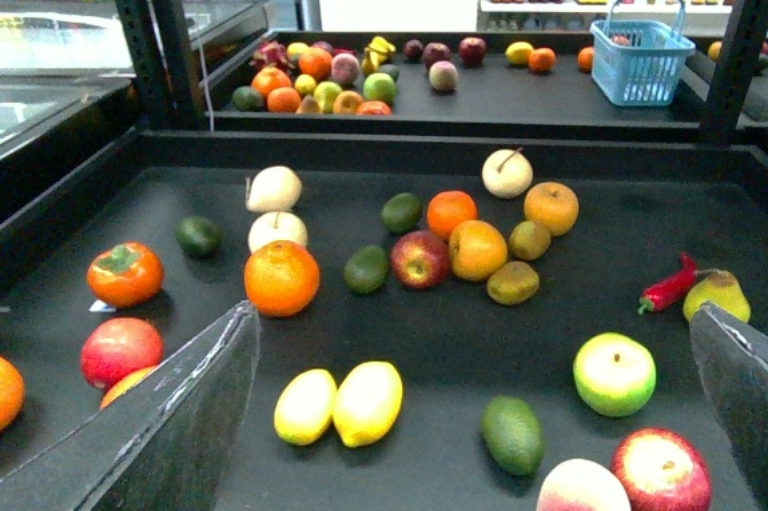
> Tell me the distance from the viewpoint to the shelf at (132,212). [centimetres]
Depth: 90.1 cm.
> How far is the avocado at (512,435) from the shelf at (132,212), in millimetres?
Straight line: 737 mm.
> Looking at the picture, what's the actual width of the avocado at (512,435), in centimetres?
Roughly 5.6 cm.
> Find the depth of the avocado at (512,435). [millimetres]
It's 495 mm away.
